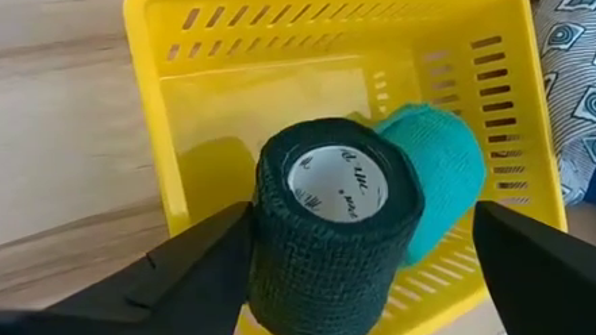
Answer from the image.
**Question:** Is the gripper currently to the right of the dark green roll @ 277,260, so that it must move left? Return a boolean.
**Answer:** true

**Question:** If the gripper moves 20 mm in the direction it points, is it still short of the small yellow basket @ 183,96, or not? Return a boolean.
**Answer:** true

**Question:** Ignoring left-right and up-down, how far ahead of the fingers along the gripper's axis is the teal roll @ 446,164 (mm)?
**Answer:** Around 41 mm forward.

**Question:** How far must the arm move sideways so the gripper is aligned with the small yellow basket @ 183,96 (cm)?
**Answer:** Close to 6.1 cm left.

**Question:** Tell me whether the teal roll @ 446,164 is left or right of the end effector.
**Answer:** I'd say right.

